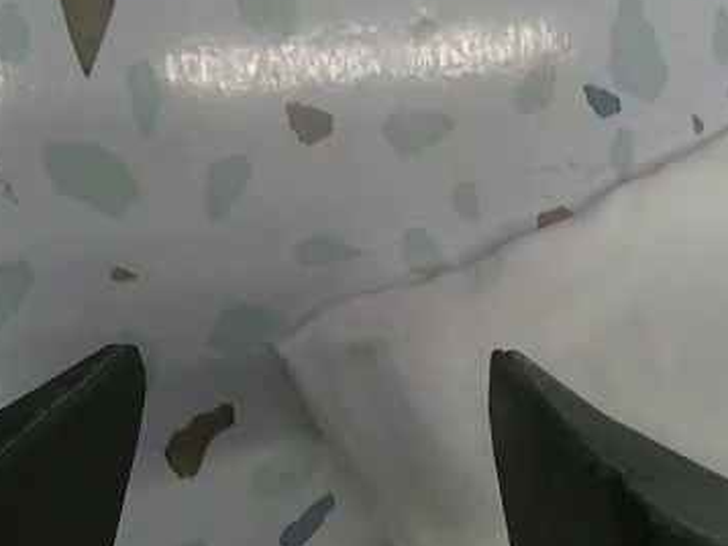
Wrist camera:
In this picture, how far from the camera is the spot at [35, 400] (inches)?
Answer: 4.4 in
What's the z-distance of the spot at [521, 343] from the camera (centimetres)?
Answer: 19.6 cm
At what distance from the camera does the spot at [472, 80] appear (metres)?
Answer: 0.182 m
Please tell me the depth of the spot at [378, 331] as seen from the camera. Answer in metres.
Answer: 0.185 m
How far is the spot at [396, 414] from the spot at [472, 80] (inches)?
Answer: 3.2 in
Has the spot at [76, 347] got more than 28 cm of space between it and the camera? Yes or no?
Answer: no
